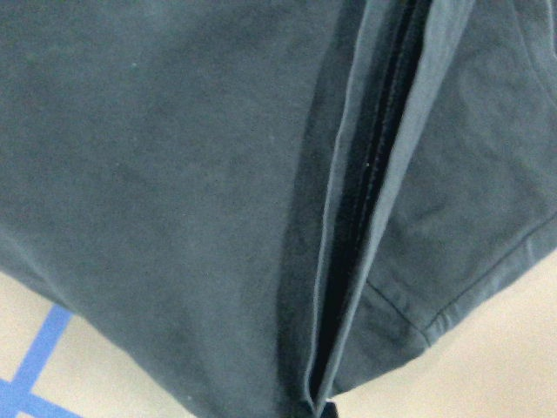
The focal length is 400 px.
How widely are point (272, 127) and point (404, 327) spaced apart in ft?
0.365

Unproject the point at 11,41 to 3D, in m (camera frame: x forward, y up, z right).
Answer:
(0.170, 0.071, -0.114)

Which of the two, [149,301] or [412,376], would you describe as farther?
[412,376]

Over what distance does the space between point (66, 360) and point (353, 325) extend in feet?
0.434

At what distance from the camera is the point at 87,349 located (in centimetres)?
18.2

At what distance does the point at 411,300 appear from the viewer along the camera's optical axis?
188 mm

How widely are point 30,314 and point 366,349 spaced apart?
15.5cm

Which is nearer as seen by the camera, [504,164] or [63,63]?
[63,63]

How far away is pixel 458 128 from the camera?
0.641 feet

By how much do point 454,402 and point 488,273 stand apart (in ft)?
0.223

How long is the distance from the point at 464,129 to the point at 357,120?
0.054 m

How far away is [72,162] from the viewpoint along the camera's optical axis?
0.174 m

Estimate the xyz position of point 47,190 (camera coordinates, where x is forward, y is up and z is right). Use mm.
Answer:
(171, 7, -99)

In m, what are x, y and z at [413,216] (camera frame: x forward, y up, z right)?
(0.191, -0.004, 0.064)

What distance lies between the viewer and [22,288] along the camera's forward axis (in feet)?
0.592

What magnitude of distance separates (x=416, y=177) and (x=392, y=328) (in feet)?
0.238

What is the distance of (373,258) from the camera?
0.189 meters

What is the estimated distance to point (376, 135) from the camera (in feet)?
0.617

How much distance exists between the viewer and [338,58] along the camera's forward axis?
0.618 ft

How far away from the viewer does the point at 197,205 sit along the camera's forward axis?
0.587 feet
